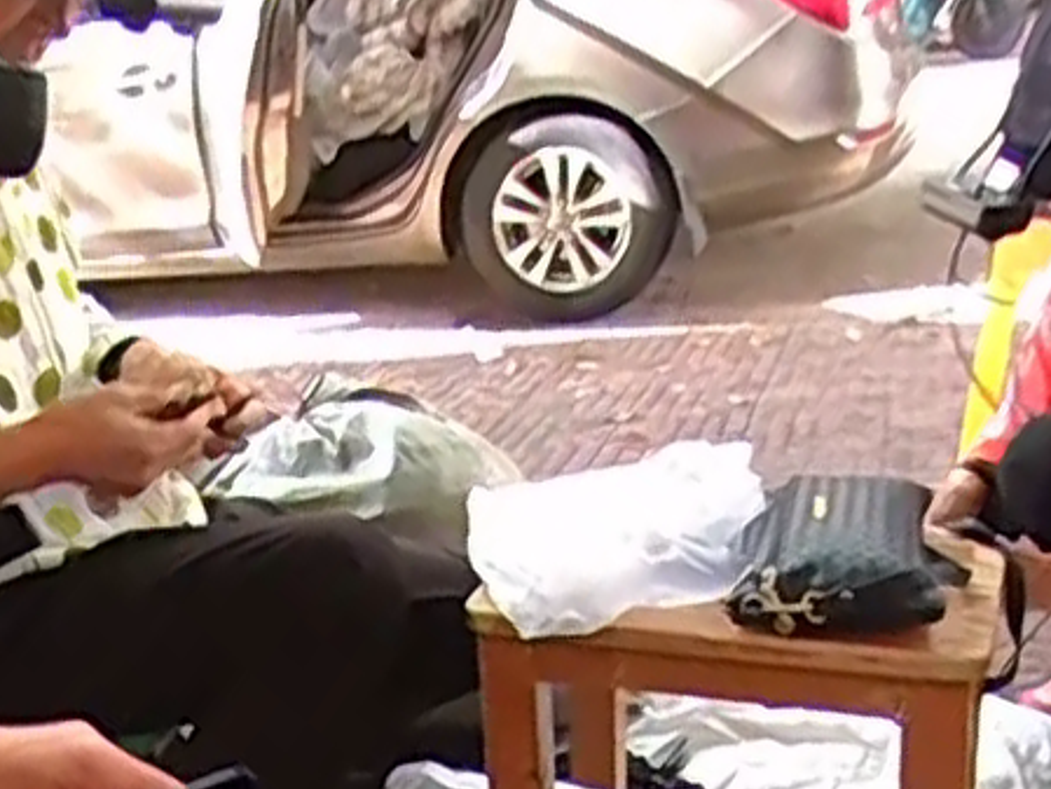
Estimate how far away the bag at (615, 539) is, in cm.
95.5
